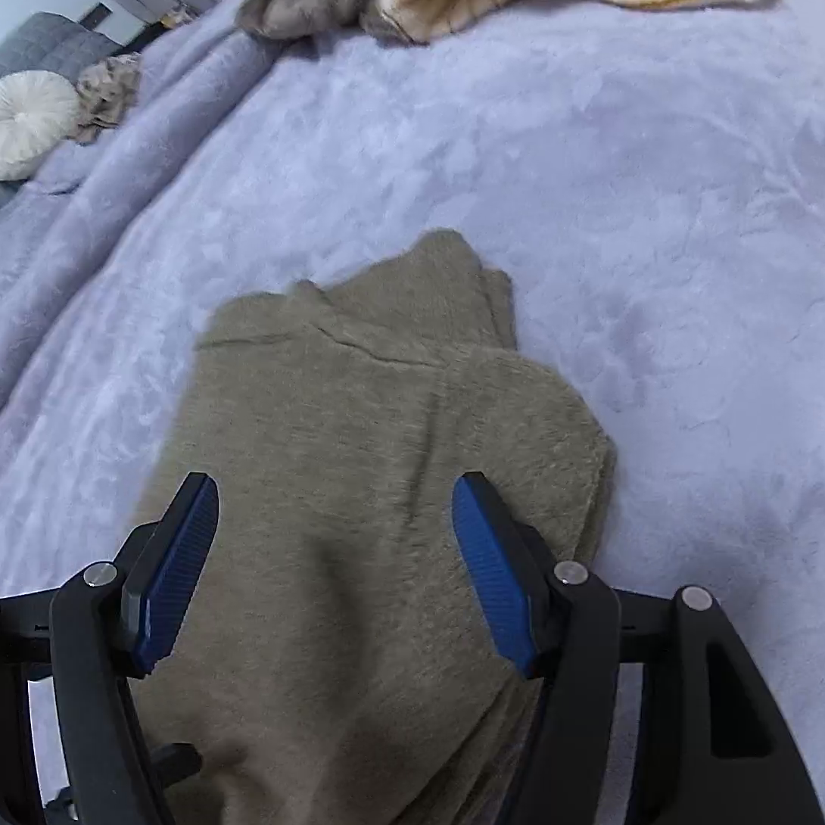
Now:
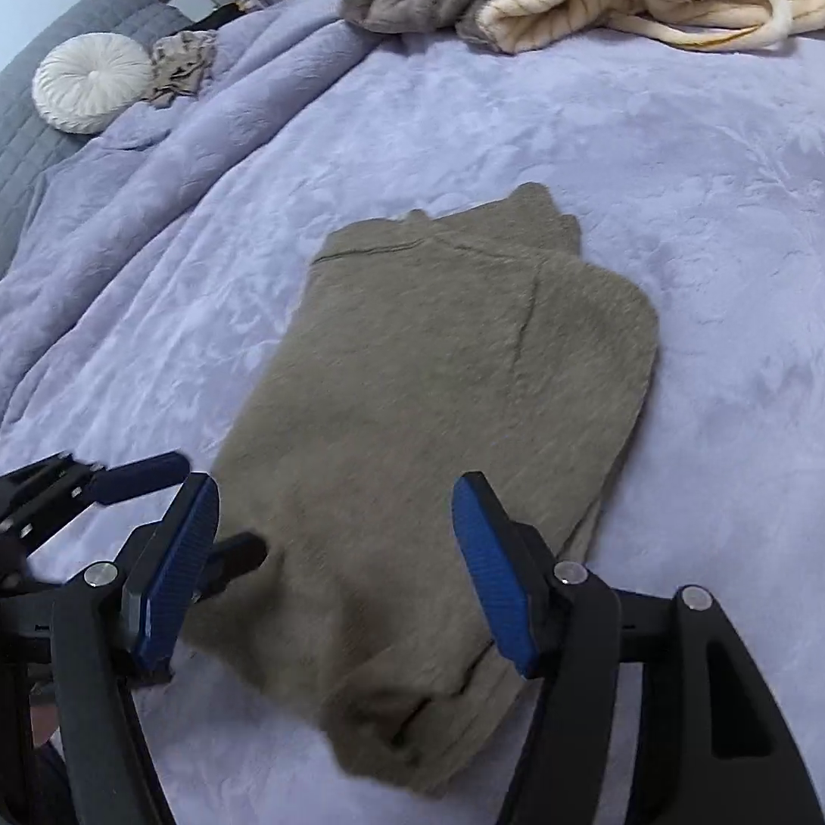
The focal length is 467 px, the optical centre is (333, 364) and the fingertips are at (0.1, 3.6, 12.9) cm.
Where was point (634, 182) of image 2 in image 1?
[589, 209]
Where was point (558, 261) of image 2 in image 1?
[464, 364]
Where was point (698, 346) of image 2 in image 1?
[684, 464]
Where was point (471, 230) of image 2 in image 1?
[364, 304]
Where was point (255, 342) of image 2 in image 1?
[157, 438]
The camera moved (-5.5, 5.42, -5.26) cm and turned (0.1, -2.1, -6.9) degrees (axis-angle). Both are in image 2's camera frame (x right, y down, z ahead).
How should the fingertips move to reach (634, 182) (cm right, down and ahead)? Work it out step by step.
Match in image 1: (589, 209)
Lens distortion: too large to triangulate
Depth by eye ≈ 21.0 cm
Right of the camera ≈ 17.1 cm
Down from the camera ≈ -10.3 cm
Offset = (right, down, depth) − fingertips = (17.1, -10.3, 21.0) − (0.1, 3.6, 12.9) = (17.0, -13.9, 8.1) cm
Between the fingers? no
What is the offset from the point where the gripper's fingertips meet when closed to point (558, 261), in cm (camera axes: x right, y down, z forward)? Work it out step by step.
Match in image 1: (464, 364)
Lens distortion: too large to triangulate
Depth by eye ≈ 20.1 cm
Right of the camera ≈ 10.7 cm
Down from the camera ≈ -4.9 cm
Offset = (right, down, depth) − fingertips = (10.7, -4.9, 20.1) − (0.1, 3.6, 12.9) = (10.6, -8.5, 7.2) cm
Between the fingers? no
